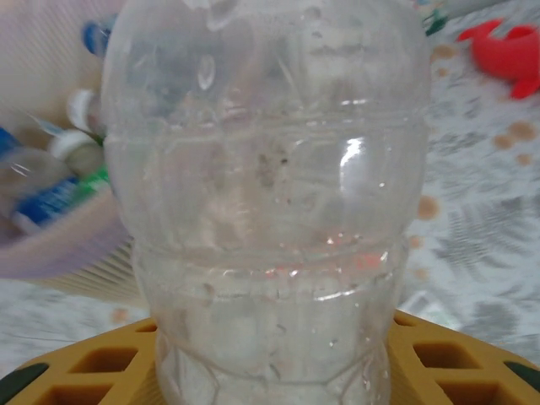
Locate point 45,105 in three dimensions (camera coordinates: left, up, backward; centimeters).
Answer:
(23.7, 10.5, -35.2)

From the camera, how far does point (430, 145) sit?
0.513m

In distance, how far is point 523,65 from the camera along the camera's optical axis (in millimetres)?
516

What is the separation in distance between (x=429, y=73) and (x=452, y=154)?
0.172 metres

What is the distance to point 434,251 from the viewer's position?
0.437 meters

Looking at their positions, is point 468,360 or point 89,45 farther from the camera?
point 89,45

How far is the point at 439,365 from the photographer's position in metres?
0.072

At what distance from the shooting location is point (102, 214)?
0.182m

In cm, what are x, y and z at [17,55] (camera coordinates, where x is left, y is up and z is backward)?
(23.6, 14.0, -31.2)

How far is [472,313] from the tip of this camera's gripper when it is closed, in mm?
405

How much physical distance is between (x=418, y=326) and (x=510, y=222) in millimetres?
472

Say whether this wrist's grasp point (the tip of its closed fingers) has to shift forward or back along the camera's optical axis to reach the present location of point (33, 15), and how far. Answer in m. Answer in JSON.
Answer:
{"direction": "forward", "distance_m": 0.202}

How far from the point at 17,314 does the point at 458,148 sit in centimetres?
67.6

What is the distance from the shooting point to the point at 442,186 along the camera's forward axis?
47.9cm

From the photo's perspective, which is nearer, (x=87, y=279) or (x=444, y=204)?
(x=87, y=279)

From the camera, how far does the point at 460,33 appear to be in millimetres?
620

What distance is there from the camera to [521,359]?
0.207 ft

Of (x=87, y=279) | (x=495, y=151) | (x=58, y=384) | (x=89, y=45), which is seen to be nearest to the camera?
(x=58, y=384)

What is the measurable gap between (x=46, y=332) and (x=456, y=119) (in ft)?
2.215

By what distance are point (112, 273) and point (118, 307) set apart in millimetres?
229

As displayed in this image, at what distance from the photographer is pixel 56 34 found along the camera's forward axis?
314 mm

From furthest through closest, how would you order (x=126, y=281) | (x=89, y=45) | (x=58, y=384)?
1. (x=89, y=45)
2. (x=126, y=281)
3. (x=58, y=384)

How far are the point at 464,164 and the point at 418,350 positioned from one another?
1.661 ft

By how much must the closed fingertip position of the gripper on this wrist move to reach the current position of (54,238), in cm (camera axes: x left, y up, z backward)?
(11.2, 1.6, -7.8)

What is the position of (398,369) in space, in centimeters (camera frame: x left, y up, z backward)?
(-2.5, -3.2, -6.2)

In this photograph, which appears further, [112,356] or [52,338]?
[52,338]

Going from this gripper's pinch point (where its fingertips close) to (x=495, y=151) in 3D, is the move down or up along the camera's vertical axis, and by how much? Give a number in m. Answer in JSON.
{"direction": "up", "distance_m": 0.113}
